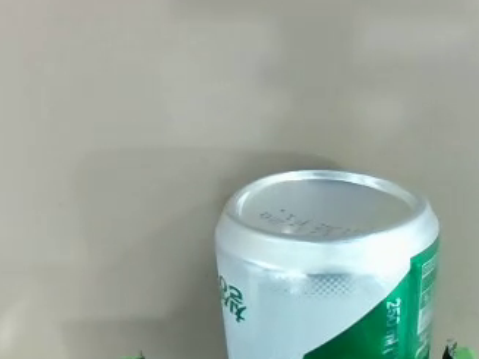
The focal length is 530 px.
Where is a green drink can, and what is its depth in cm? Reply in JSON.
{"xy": [325, 251], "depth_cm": 9.4}
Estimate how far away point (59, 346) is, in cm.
15.0
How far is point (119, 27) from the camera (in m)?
0.122
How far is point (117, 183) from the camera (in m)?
0.135
